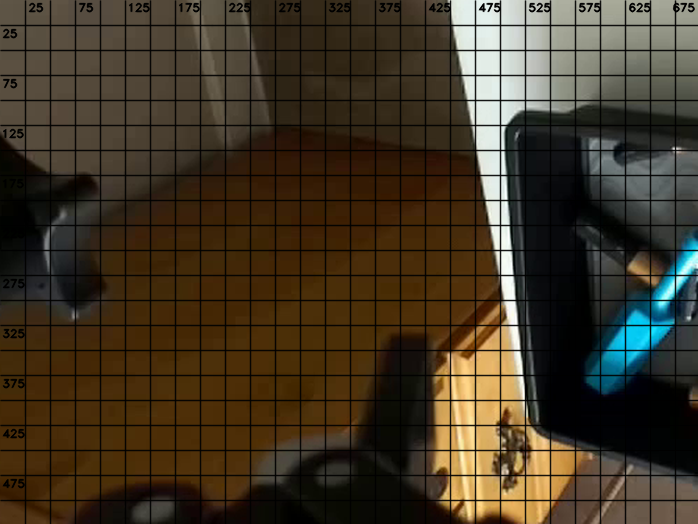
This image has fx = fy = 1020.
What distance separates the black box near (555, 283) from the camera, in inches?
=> The black box near (555, 283) has a depth from the camera of 18.6 inches.
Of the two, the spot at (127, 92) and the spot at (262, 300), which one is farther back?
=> Of the spot at (127, 92) and the spot at (262, 300), the more remote from the camera is the spot at (127, 92).
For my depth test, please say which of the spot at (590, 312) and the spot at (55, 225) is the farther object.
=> Between the spot at (590, 312) and the spot at (55, 225), the object deeper in the scene is the spot at (590, 312).
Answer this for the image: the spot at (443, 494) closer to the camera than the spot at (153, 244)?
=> Yes.
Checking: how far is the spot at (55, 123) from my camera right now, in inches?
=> In camera coordinates, the spot at (55, 123) has a depth of 54.5 inches.
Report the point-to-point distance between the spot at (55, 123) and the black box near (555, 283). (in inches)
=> As the crow flies, the spot at (55, 123) to the black box near (555, 283) is 40.9 inches.
